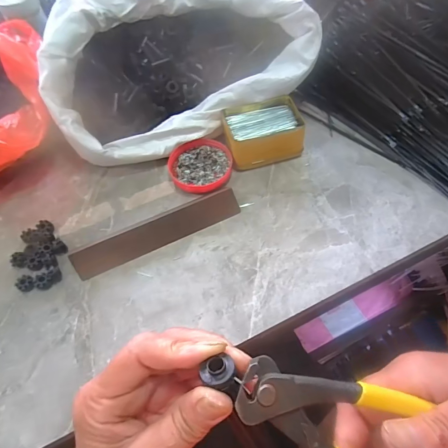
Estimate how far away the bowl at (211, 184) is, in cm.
50.7
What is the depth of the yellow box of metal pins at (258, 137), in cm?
52.0
